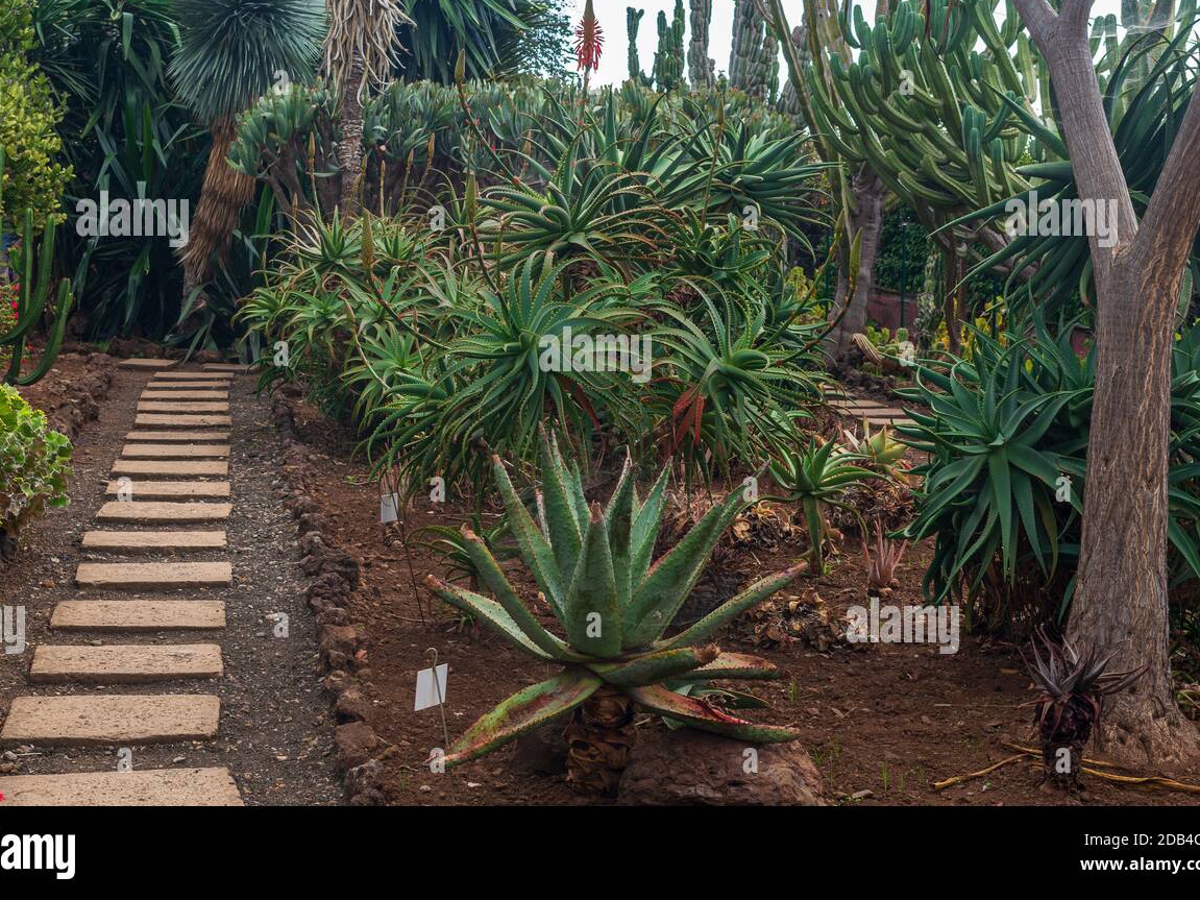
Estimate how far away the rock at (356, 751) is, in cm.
444.1
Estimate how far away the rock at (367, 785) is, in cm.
406.2
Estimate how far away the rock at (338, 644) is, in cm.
539.5
